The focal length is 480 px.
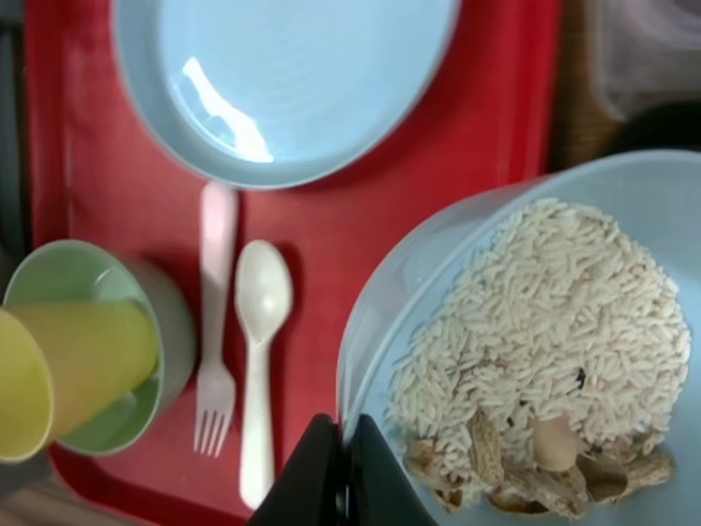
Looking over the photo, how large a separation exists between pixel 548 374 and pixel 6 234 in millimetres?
326

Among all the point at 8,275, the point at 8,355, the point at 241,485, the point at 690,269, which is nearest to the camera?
the point at 690,269

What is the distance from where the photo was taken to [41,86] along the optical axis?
29.2 centimetres

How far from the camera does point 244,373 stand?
0.901ft

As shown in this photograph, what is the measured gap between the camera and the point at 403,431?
136mm

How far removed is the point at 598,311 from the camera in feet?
0.420

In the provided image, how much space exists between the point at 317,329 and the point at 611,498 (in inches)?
6.21

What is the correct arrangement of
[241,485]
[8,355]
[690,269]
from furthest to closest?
[241,485]
[8,355]
[690,269]

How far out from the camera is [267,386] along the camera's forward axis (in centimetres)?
26.4

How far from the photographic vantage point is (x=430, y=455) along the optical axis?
0.438ft

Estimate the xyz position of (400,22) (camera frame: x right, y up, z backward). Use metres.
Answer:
(0.024, 0.112, -0.221)

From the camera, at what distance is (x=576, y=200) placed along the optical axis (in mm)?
124

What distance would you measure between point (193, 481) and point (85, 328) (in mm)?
125

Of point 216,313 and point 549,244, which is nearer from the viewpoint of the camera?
point 549,244

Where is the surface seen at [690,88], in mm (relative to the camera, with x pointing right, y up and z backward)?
(138, 71, -193)

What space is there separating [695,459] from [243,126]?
235 millimetres

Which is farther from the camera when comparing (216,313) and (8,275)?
(8,275)

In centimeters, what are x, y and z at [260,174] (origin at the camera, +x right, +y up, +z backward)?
(-4.7, 4.6, -24.7)

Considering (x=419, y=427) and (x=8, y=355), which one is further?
(x=8, y=355)

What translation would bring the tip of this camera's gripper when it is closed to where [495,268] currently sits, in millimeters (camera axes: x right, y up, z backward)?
(42, 33, -36)

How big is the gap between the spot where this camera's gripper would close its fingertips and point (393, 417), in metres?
0.045

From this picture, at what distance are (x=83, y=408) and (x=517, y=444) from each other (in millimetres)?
204

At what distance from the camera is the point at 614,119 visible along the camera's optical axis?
202mm

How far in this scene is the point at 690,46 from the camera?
19.2cm

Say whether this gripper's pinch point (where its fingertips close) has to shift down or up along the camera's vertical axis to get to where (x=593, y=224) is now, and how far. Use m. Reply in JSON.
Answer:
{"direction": "up", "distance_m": 0.045}

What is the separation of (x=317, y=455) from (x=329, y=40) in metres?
0.215

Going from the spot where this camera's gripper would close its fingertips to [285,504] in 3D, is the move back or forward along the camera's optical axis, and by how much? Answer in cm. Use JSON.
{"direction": "back", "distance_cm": 3.5}
